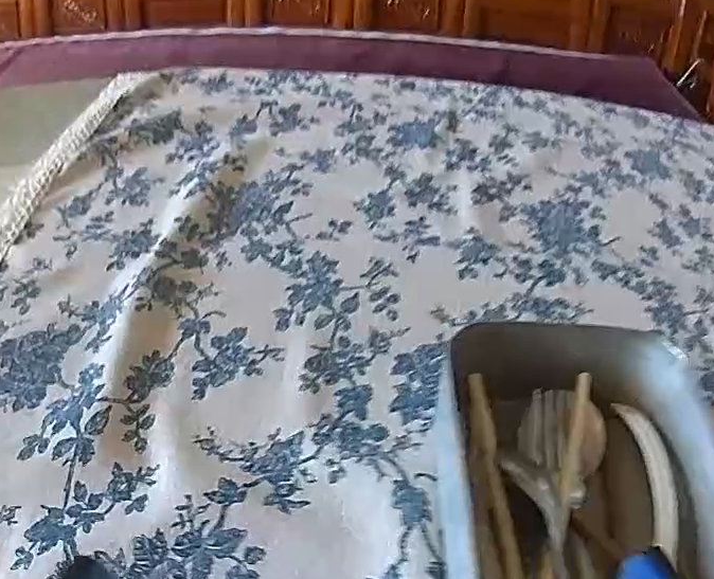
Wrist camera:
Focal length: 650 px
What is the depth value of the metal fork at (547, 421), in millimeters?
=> 295
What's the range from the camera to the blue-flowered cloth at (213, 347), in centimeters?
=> 35.4
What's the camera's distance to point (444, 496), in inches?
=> 10.3
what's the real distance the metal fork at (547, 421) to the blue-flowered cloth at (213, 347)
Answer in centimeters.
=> 18.2
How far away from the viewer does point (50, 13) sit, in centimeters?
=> 125.2
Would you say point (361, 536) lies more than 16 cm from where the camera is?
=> Yes.
